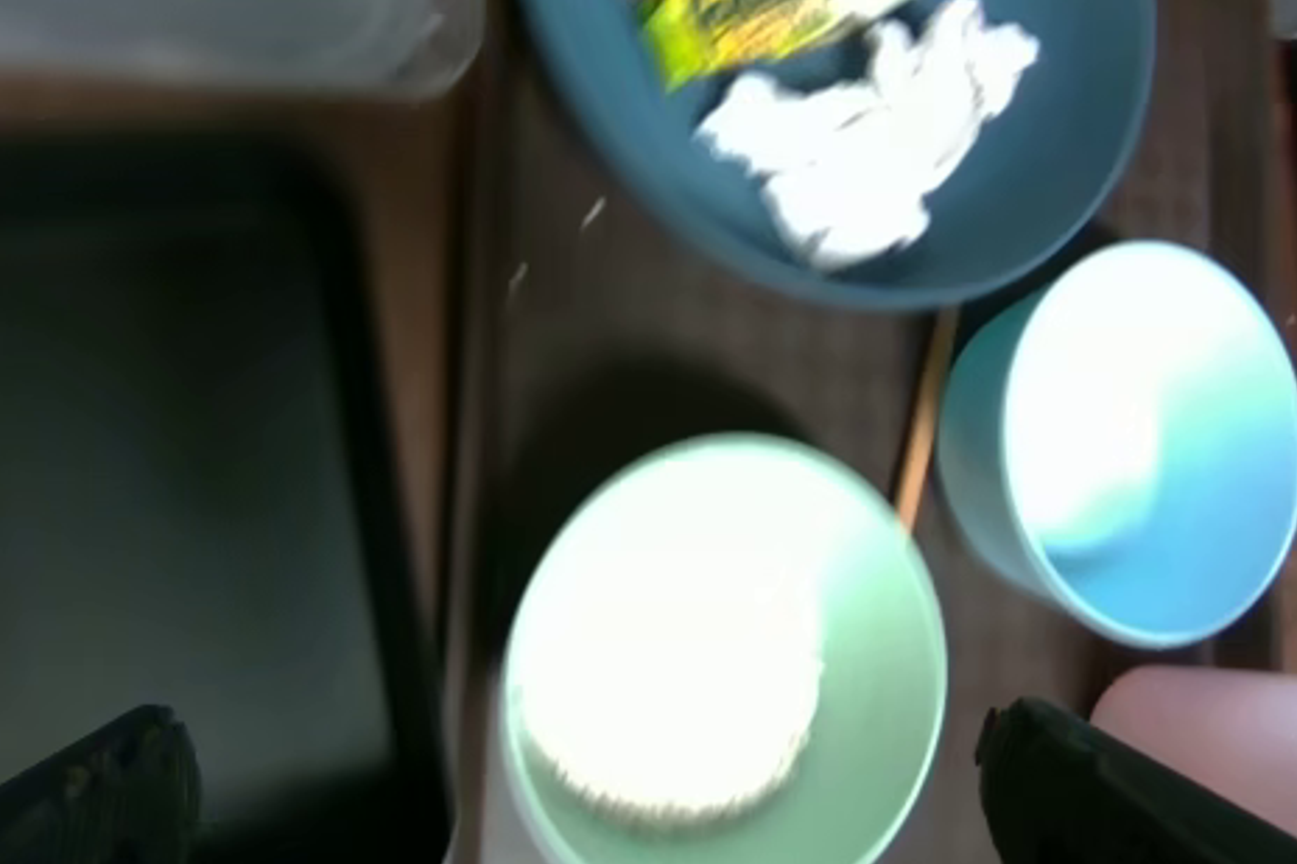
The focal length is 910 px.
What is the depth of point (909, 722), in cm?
24.7
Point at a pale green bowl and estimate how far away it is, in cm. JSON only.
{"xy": [747, 487], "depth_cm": 25.1}
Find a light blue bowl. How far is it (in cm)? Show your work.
Location: (1125, 429)
Edges: (985, 555), (1285, 355)
Size in pixels = sqrt((1285 - 985)**2 + (555 - 355)**2) = 361 px
Physical size ~ 11.7 cm
Depth = focal length * physical size / size in pixels = 910 * 11.7 / 361 = 29.5 cm
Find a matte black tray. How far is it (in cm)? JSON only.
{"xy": [46, 515], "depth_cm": 22.1}
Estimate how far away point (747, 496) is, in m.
0.256
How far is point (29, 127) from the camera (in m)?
0.225
